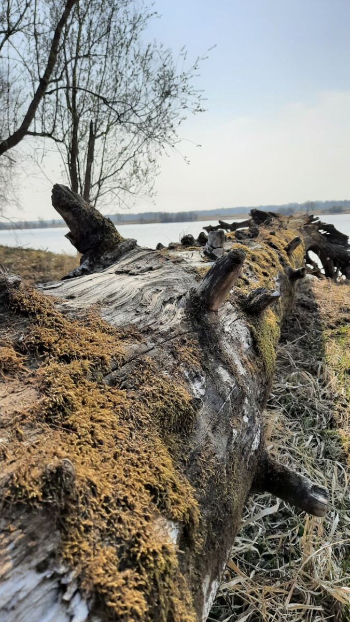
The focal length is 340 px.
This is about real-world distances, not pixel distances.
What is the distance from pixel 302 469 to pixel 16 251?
36.7ft

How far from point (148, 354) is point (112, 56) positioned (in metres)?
9.42

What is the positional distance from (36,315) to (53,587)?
1.04 m

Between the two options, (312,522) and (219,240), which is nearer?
(312,522)

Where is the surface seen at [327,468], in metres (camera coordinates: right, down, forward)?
(1.10, 1.13, 2.46)

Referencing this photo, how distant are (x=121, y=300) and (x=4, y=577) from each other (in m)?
1.45

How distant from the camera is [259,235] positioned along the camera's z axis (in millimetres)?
4945

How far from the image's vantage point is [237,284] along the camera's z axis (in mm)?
2688

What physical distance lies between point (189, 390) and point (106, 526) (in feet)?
2.25

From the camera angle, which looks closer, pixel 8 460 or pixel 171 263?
pixel 8 460

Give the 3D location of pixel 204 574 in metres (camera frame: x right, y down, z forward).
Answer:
(0.09, 0.84, 1.09)

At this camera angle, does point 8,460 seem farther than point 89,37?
No

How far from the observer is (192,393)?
4.83 ft

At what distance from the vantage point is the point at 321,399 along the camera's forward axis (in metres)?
3.11

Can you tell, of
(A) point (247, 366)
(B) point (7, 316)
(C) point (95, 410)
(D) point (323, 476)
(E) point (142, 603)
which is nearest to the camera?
(E) point (142, 603)

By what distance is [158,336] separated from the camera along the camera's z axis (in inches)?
65.7

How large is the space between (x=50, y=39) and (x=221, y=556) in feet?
33.4

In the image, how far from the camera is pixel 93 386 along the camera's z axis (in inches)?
49.4

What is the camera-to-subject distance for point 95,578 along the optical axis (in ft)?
2.48

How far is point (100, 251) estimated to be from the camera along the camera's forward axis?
3453mm

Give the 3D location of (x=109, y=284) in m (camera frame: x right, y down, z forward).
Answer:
(-0.45, -0.18, 2.34)

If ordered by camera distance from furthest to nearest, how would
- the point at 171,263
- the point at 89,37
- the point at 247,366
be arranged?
the point at 89,37 → the point at 171,263 → the point at 247,366

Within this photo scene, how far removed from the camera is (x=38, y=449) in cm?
94
